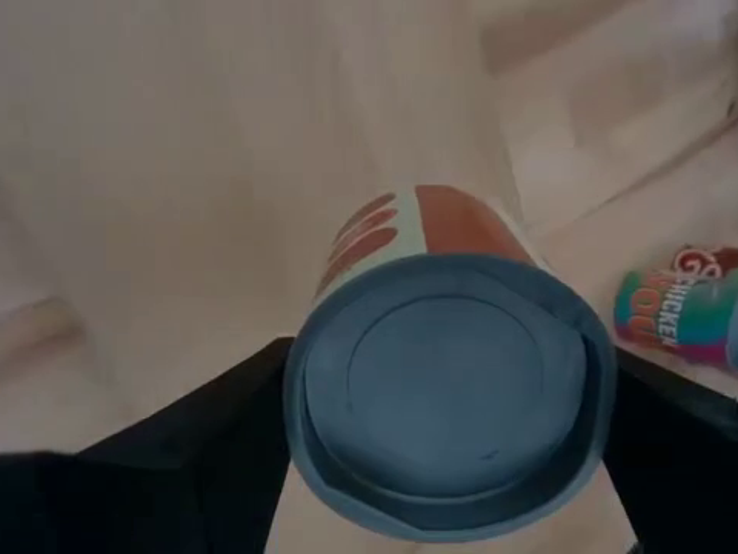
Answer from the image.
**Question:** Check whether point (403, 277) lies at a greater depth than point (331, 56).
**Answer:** no

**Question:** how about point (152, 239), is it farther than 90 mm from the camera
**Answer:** yes

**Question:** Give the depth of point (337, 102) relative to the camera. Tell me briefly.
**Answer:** Around 202 mm.

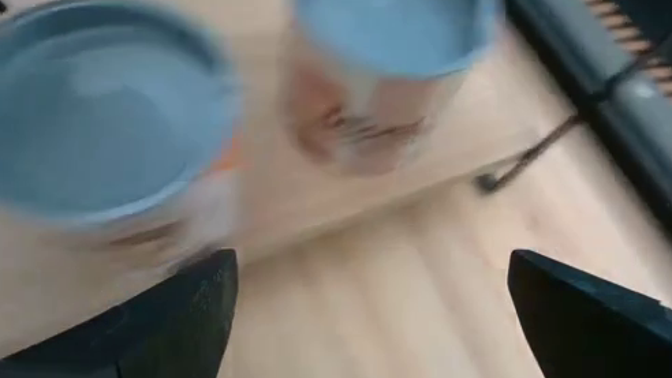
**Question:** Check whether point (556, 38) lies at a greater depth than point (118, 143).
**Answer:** yes

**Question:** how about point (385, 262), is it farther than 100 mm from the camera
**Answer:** yes

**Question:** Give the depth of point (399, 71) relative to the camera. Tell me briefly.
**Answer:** Around 123 mm.

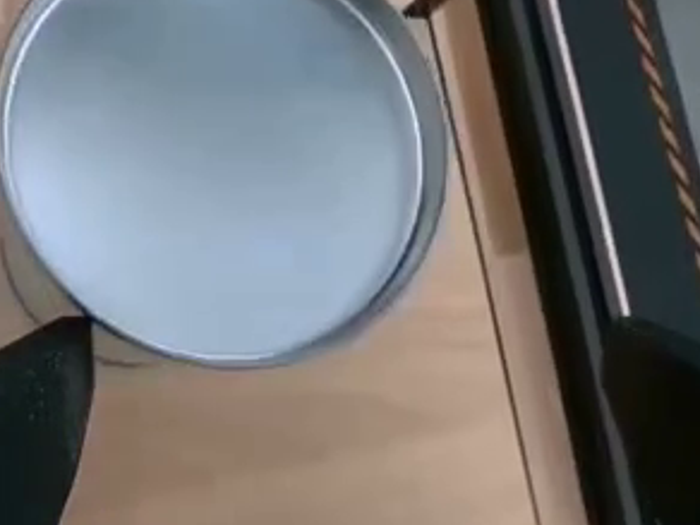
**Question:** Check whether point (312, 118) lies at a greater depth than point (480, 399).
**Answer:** no

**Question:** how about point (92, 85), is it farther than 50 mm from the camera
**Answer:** yes

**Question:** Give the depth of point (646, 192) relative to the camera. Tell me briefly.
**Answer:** Around 1449 mm.

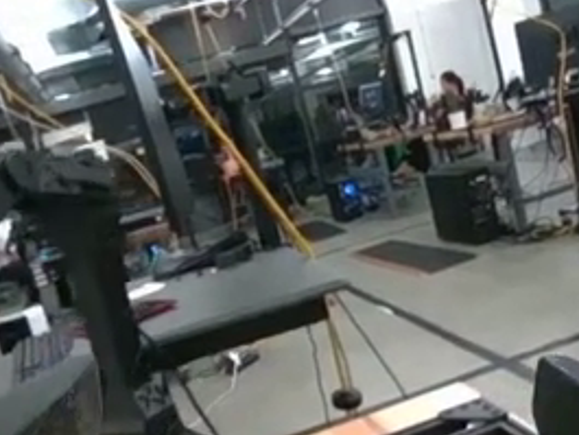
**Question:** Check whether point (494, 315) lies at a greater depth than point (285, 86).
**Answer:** no

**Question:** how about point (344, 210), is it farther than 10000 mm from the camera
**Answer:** no

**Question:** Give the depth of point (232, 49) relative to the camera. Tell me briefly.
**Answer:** Around 5443 mm.

